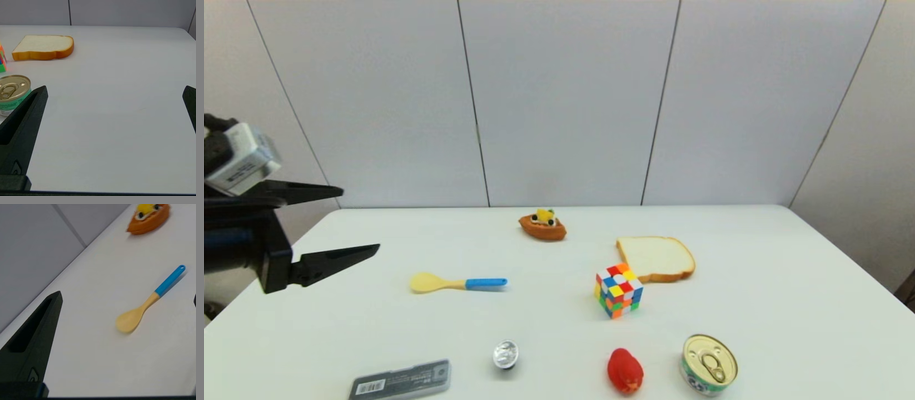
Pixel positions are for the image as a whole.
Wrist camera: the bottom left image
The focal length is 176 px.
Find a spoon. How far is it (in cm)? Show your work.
Pixel: (148, 299)
Edge pixels: (118, 330), (185, 274)
Apparent span = √((185 - 118)² + (330 - 274)²) = 87 px
True span ≈ 17.7 cm
Distance = focal length · true span / apparent span = 176 · 17.7 / 87 = 35.8 cm
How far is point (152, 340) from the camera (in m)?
0.33
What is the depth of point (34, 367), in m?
0.08
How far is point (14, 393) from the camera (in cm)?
5.7
